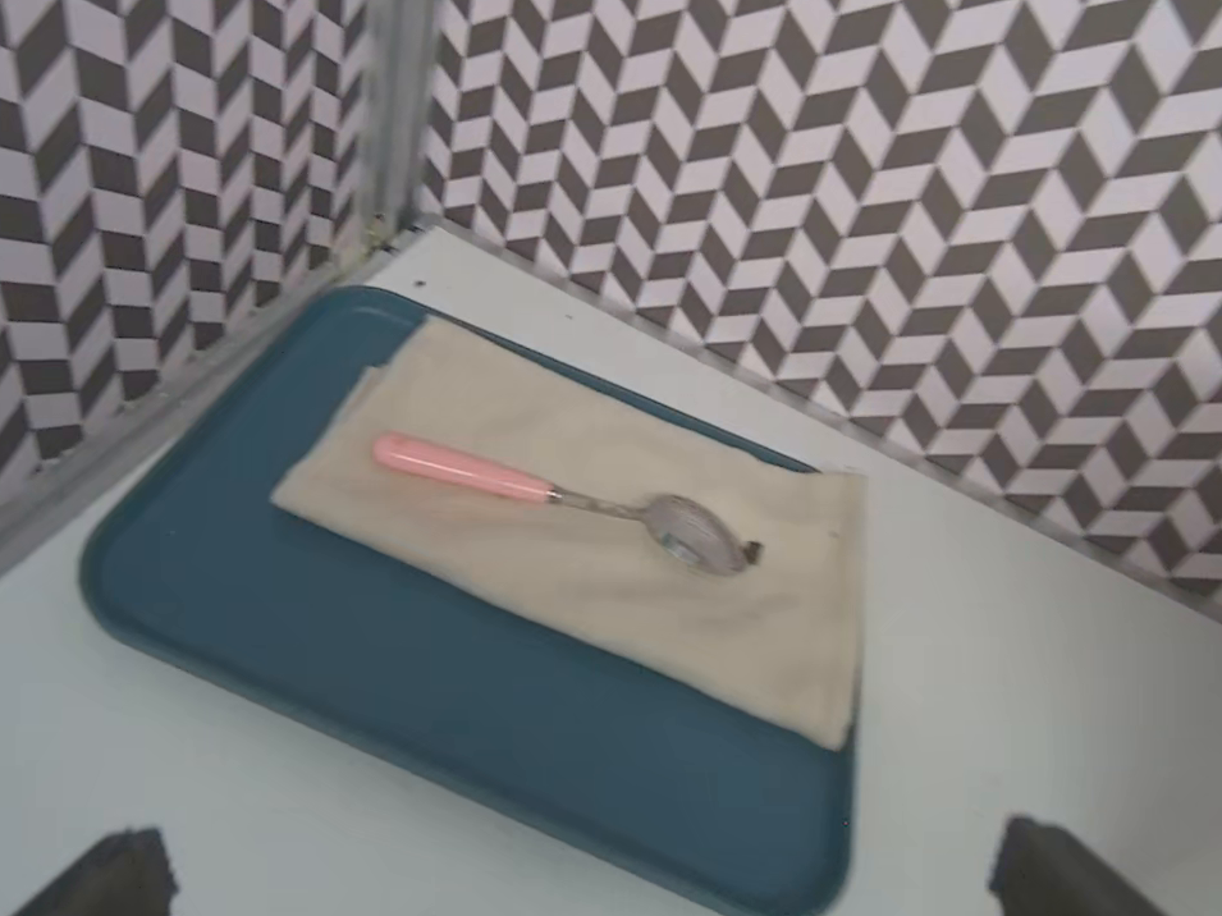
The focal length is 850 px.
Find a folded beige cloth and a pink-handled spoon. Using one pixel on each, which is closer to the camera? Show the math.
Folded beige cloth: at (705, 631), depth ≈ 37.9 cm
Pink-handled spoon: at (518, 490), depth ≈ 42.0 cm
Compare the depths: 37.9 < 42.0
Answer: folded beige cloth
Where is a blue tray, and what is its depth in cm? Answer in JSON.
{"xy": [439, 710], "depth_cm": 33.9}
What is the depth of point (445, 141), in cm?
58.3
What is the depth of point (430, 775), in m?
0.320
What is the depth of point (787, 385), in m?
0.566
